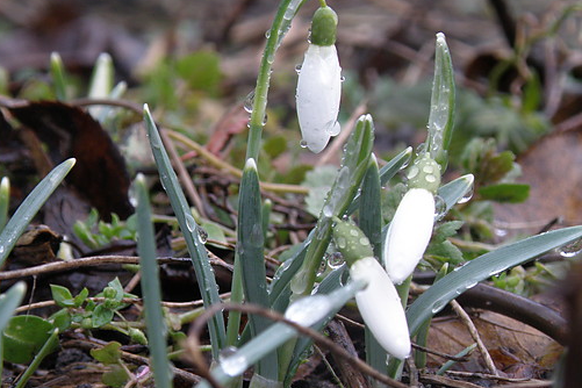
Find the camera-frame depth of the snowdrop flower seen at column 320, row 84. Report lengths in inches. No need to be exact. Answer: 8
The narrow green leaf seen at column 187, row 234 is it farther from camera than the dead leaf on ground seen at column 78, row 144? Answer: No
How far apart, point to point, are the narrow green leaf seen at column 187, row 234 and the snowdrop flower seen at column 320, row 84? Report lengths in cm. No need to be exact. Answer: 4
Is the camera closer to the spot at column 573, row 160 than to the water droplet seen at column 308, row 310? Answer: No
